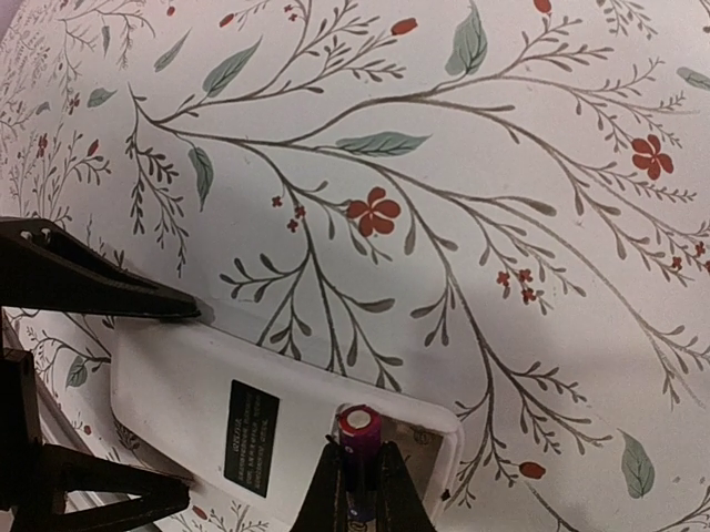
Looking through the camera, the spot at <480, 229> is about 103 millimeters away.
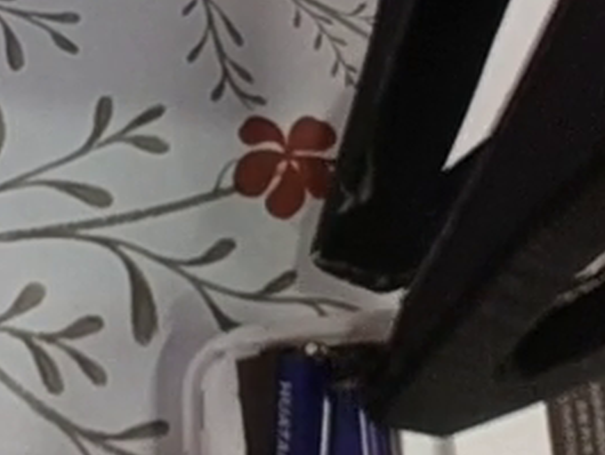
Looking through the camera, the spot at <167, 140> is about 117 millimeters away.
